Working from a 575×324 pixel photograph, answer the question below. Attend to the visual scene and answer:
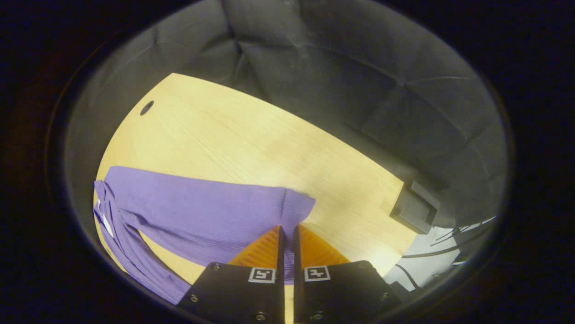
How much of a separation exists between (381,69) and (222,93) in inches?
14.76

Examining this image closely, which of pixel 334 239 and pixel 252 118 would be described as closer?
pixel 334 239

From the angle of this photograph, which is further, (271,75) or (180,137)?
(271,75)

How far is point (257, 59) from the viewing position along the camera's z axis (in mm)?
383

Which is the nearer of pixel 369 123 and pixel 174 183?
pixel 174 183

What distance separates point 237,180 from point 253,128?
74mm

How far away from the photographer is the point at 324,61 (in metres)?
0.31

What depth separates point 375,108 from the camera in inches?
14.83

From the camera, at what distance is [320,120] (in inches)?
21.85

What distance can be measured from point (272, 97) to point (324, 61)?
0.29 meters

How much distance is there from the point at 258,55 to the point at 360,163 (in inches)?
19.14

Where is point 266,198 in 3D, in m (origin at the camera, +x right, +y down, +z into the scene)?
(-0.022, 0.041, 0.145)

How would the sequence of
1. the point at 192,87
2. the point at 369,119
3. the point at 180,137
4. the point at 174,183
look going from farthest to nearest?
the point at 369,119 > the point at 192,87 > the point at 180,137 > the point at 174,183

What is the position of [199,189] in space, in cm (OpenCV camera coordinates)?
(-10.4, 3.6, 15.0)

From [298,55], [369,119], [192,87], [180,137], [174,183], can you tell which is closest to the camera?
[174,183]

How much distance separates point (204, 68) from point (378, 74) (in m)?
0.57

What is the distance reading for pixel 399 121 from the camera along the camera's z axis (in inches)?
14.20

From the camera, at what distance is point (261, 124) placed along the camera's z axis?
0.18 m

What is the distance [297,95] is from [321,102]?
0.306 feet

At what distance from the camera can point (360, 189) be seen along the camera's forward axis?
0.470ft

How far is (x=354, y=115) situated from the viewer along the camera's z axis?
44.8cm

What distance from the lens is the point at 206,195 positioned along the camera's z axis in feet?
0.48

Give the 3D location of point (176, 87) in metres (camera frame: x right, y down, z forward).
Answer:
(-0.270, -0.207, 0.239)
